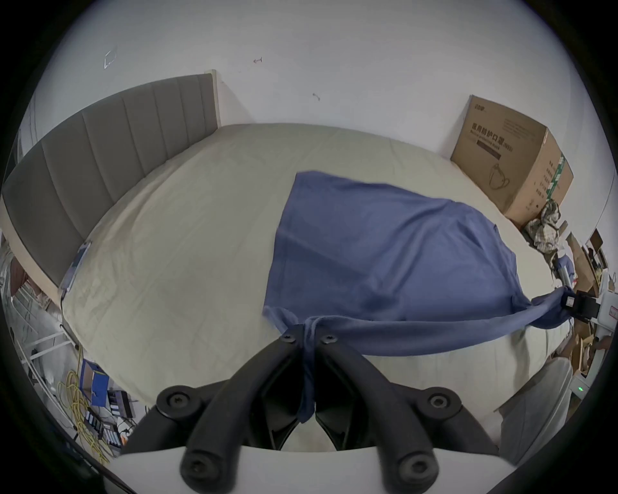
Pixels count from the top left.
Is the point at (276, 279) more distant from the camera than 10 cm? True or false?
True
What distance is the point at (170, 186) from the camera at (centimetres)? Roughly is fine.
39
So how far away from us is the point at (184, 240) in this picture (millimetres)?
274
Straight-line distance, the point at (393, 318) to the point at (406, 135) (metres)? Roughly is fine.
1.11
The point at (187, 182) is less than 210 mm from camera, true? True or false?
False
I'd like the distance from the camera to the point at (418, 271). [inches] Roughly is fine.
10
